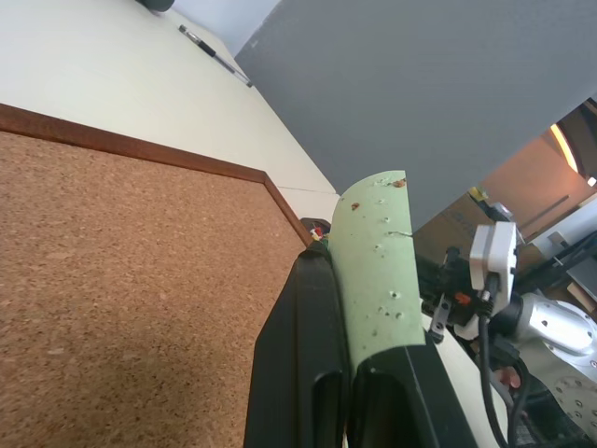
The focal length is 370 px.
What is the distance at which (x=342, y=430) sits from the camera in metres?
0.06

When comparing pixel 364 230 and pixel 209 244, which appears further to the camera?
pixel 209 244

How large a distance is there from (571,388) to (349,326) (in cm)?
31.1

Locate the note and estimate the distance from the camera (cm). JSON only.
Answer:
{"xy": [374, 252], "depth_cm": 7.5}

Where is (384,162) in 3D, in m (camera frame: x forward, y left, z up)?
(0.769, -0.181, 0.132)

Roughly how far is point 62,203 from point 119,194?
0.03 meters

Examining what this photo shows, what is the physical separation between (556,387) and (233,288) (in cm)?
27.0

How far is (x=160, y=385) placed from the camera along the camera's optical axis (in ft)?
0.47

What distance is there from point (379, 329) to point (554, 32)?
0.85m

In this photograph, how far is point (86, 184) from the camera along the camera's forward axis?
7.23 inches

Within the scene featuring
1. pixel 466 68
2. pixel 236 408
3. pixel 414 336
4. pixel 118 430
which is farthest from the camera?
pixel 466 68

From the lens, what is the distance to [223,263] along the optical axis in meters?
0.22

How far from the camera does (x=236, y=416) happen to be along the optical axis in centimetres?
15.8

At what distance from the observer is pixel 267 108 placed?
2.083 feet

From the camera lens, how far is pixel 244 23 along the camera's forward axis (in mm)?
733

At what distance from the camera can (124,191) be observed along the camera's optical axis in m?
0.20

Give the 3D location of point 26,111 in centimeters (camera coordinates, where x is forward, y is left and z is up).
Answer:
(18.4, 13.8, 5.8)

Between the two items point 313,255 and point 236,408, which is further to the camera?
point 236,408
